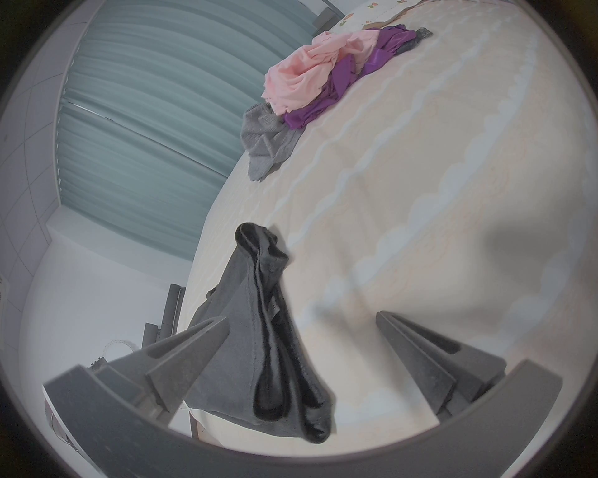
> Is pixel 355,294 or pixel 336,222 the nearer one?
pixel 355,294
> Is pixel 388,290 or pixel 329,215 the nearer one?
pixel 388,290
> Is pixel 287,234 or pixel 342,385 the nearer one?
pixel 342,385
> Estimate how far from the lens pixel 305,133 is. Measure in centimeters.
26.5 cm
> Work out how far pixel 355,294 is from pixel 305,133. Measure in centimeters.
28.6 cm
